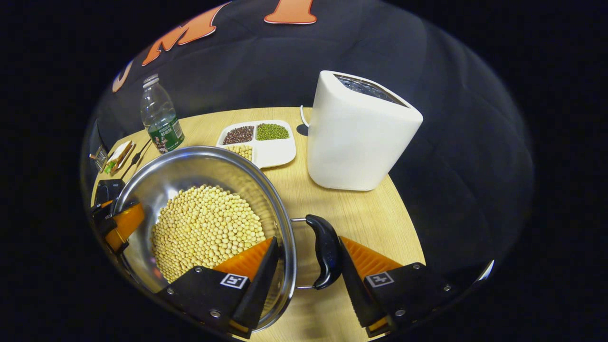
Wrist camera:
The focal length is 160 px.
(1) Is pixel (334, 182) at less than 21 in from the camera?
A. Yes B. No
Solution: A
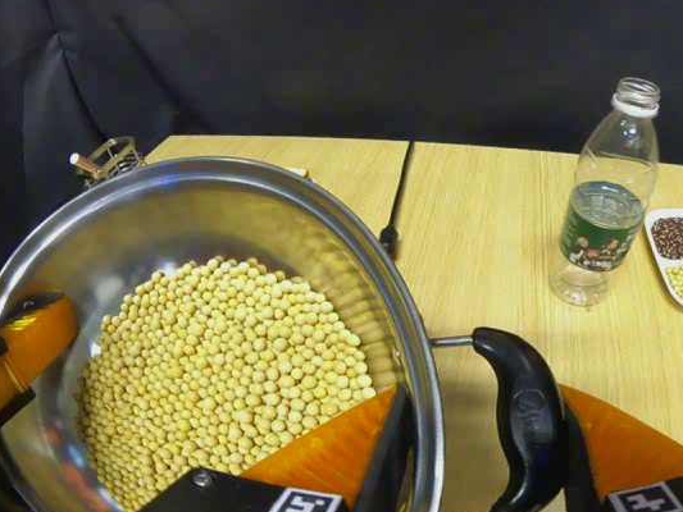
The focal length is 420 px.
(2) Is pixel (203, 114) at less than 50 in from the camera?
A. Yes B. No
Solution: A
